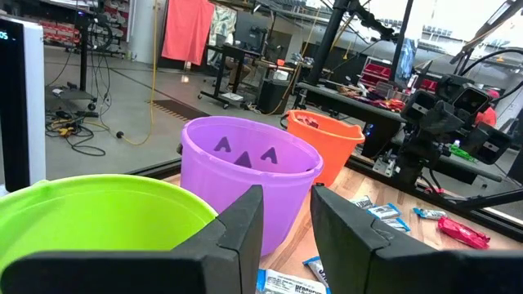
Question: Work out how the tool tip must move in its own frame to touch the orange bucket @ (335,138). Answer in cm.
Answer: 11.7 centimetres right / 8.8 centimetres down / 35.7 centimetres forward.

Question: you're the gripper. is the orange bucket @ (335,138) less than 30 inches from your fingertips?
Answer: Yes.

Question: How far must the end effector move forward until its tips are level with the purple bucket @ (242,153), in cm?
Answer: About 29.1 centimetres.

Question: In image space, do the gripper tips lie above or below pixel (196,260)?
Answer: Above.

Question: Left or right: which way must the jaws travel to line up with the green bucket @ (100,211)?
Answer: Left.

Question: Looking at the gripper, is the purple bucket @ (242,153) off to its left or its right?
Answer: Left.

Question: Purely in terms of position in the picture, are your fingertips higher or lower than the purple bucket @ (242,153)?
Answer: Lower.

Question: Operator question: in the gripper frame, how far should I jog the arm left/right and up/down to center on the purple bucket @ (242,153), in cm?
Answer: 4.5 centimetres left / 9.3 centimetres down.

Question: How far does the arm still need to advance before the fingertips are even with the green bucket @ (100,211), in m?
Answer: About 0.085 metres.

